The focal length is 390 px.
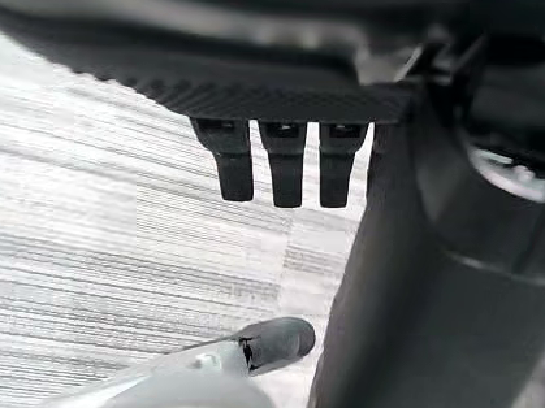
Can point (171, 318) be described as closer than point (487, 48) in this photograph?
No

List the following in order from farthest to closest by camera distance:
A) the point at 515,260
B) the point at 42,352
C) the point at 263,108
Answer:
the point at 42,352 → the point at 263,108 → the point at 515,260

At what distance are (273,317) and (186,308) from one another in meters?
0.129

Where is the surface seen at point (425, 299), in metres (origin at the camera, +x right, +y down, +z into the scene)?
(0.023, 0.014, 0.057)

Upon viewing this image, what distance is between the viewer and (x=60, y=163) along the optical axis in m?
0.611

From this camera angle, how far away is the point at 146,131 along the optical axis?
649 millimetres

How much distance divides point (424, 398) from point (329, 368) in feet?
0.065

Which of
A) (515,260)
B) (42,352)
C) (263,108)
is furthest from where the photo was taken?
(42,352)

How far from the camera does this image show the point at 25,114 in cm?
62.4

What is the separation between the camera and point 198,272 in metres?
0.599

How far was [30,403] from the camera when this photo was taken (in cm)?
52.2

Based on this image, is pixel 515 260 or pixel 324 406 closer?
pixel 515 260

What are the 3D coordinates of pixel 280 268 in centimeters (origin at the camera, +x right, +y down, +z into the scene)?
(1.3, 10.3, 62.5)

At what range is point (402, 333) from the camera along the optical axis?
0.199ft

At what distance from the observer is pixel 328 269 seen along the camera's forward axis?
2.107ft

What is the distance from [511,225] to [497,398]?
3.5 centimetres

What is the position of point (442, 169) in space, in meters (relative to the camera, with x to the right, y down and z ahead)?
(0.023, -0.005, 0.051)

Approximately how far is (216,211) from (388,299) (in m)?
0.580

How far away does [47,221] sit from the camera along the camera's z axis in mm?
585

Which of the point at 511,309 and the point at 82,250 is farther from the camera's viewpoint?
the point at 82,250

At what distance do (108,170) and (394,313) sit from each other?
2.027 feet

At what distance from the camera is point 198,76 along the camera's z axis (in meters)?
0.064
